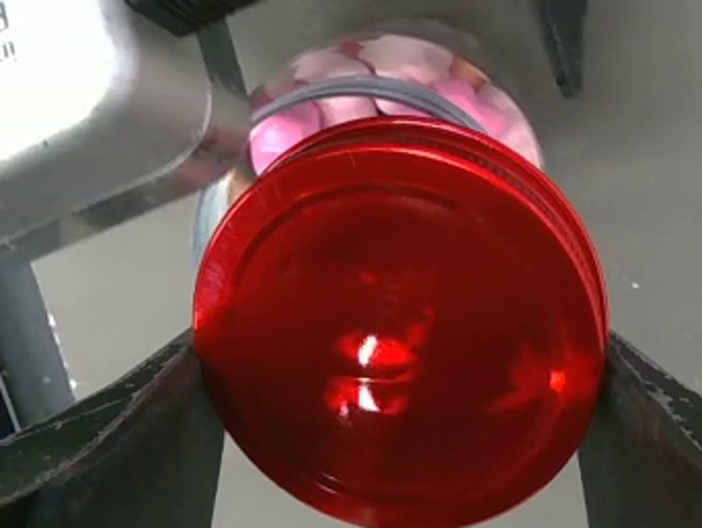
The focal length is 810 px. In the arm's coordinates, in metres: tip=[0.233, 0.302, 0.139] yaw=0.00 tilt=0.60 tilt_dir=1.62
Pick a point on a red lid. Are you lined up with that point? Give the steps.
Red lid: pixel (399, 307)
Where the gripper would land if it went straight down: (404, 341)
Offset right in the picture ≈ 0.000 m
Offset up in the picture ≈ 0.018 m
Picture right, in the arm's axes = (cos(yaw), sin(yaw)) = (cos(0.00), sin(0.00)) = (1.000, 0.000)
Picture up, in the arm's axes = (-sin(yaw), cos(yaw)) = (0.000, 1.000)
Move = offset right × picture right + offset up × picture up = 0.000 × (1.000, 0.000) + 0.018 × (0.000, 1.000) = (0.000, 0.018) m
Target = tip + move = (0.233, 0.302) + (0.000, 0.018) = (0.233, 0.320) m
Distance to move = √(0.000² + 0.018²) = 0.018 m
Lined up (within 0.02 m)? 0.018 < 0.02, so yes
